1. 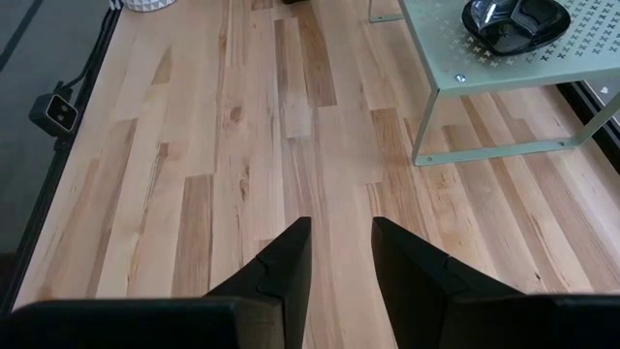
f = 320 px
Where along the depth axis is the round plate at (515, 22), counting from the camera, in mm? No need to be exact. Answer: 289 mm
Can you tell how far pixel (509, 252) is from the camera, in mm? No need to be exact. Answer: 340 mm
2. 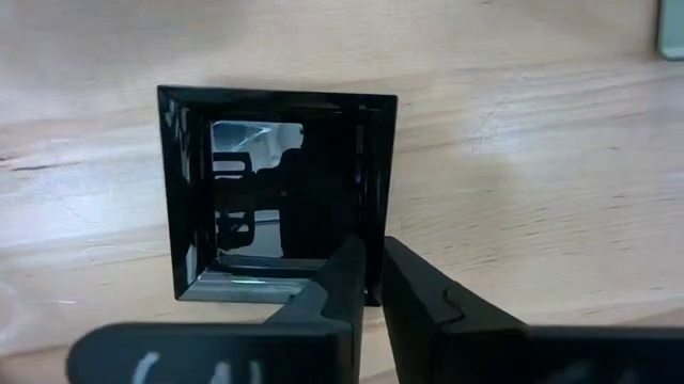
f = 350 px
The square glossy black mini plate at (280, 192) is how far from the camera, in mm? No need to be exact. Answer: 112 mm
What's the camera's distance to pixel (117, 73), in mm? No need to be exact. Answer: 103 mm
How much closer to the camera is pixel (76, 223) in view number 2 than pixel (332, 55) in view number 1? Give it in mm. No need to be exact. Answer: 403 mm
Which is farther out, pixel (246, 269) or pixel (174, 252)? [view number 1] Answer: pixel (174, 252)
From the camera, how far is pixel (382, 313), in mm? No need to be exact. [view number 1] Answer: 318 mm
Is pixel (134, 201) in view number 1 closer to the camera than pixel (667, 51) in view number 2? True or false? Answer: false
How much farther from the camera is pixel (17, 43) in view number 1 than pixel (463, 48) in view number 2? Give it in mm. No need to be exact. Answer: 356 mm
